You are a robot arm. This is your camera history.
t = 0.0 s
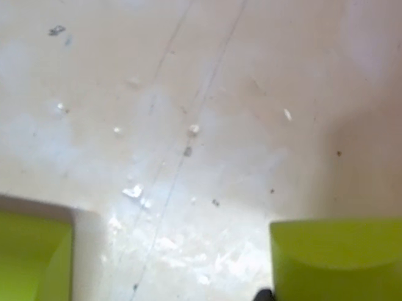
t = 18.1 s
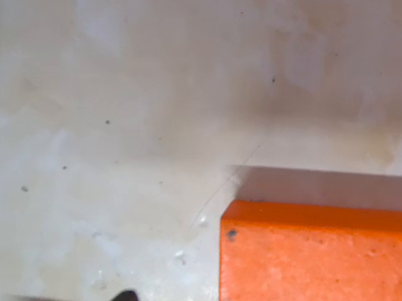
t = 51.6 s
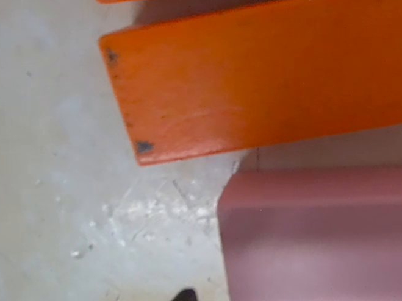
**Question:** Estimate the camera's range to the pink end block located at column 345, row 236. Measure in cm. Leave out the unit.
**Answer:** 9.1

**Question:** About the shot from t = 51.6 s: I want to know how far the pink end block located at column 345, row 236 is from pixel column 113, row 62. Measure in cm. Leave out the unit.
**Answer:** 6.2

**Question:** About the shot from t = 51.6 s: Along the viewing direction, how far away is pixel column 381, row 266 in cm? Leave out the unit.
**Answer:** 9.0

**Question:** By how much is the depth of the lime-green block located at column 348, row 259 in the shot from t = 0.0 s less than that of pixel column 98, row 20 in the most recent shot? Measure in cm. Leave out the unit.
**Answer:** 2.3

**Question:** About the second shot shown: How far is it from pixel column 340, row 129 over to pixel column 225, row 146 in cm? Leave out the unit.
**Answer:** 3.8

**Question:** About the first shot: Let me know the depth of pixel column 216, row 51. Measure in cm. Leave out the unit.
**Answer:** 11.1

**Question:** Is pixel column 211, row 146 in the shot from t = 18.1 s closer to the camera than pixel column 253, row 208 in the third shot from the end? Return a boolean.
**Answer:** False

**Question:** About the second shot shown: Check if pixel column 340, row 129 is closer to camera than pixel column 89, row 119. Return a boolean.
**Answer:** True

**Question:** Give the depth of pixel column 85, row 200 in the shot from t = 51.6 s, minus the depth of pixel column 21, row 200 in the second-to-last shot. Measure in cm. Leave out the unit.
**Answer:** -3.7

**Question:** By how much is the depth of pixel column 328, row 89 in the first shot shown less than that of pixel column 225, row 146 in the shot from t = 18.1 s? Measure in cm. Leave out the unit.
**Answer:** 3.4

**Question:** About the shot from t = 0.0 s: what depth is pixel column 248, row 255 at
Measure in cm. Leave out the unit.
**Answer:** 12.6

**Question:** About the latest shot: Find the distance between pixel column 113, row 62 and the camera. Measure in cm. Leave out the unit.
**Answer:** 9.6

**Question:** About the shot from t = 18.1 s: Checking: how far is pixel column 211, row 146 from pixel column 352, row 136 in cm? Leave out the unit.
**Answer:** 4.6

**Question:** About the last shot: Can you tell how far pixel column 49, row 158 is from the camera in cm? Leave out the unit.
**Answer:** 12.8

